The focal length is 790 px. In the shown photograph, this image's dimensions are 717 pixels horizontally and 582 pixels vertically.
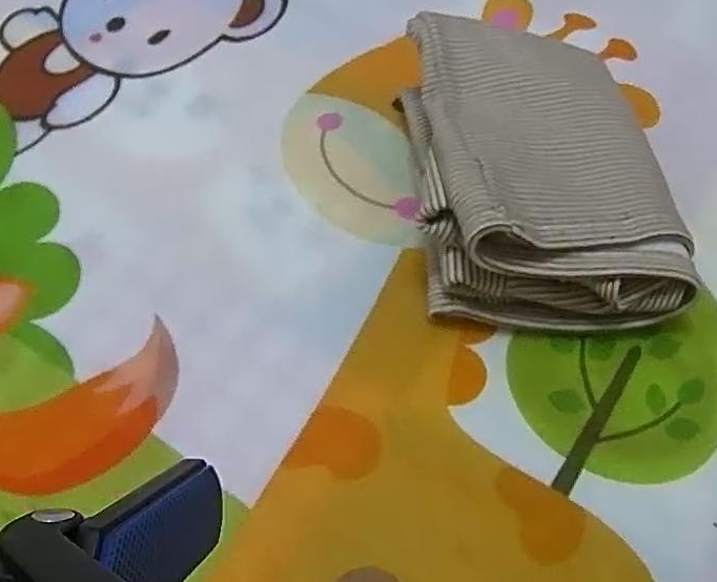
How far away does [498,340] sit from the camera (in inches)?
17.75

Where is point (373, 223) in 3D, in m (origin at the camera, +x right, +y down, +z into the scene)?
(0.009, -0.042, 0.493)

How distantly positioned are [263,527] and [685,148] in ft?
1.287

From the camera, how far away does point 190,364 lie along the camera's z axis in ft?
1.449

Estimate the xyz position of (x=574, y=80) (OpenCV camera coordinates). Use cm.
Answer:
(13.8, -13.7, 48.2)

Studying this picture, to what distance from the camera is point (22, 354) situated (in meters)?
0.442

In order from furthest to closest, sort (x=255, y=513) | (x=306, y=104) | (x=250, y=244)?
(x=306, y=104) > (x=250, y=244) > (x=255, y=513)

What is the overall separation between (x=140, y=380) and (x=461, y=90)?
25.5cm

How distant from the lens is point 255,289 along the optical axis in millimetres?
468

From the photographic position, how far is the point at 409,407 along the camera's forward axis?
1.396 ft

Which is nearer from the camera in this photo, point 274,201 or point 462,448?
point 462,448

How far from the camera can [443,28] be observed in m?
0.478

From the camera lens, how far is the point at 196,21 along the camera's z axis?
0.599 meters

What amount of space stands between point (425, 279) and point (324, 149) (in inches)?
4.82

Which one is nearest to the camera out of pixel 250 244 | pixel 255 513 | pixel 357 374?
pixel 255 513

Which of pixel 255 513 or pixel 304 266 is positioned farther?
pixel 304 266

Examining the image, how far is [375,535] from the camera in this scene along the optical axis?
38.4cm

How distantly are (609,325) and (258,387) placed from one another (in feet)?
0.674

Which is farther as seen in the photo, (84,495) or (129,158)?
(129,158)

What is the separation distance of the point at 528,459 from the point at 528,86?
0.226m

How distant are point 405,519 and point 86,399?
0.626ft

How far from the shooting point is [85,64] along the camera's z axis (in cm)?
57.5

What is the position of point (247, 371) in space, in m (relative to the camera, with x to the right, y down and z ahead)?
(-0.063, 0.045, 0.439)
